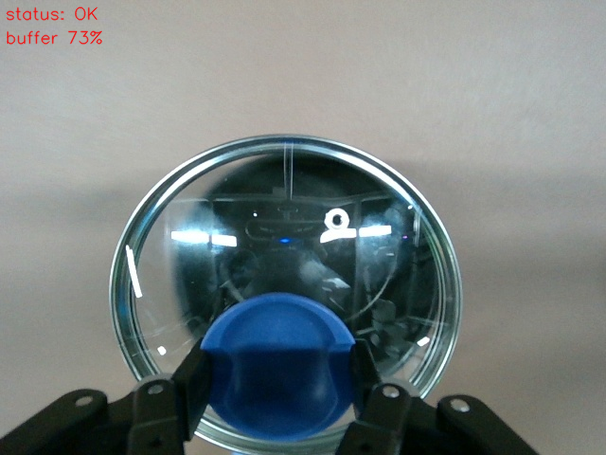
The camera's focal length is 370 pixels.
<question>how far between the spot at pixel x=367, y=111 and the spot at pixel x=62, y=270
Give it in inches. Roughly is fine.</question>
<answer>12 inches</answer>
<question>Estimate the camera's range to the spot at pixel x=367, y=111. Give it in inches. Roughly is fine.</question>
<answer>11 inches</answer>
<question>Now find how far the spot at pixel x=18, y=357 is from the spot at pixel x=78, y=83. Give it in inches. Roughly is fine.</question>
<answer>10 inches</answer>
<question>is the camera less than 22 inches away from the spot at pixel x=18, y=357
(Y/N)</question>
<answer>Y</answer>
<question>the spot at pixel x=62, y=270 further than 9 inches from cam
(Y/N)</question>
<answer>Y</answer>
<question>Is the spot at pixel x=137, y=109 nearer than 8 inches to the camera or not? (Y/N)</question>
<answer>N</answer>
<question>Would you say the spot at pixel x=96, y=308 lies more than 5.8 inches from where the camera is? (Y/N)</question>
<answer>Y</answer>
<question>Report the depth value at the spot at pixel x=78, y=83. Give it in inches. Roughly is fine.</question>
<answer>11 inches</answer>
